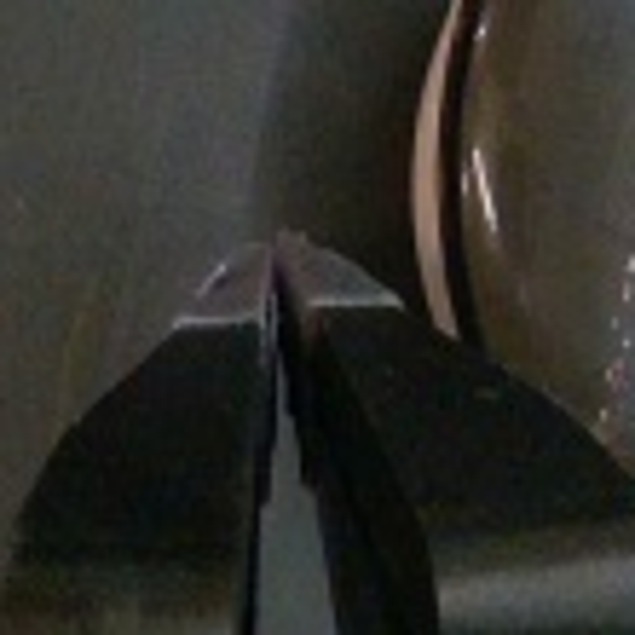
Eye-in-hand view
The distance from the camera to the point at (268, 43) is 206 millimeters.
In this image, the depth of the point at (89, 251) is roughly 204 millimeters.
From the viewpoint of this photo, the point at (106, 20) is 202 millimeters away.
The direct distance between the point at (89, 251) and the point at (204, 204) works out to 28 millimeters.
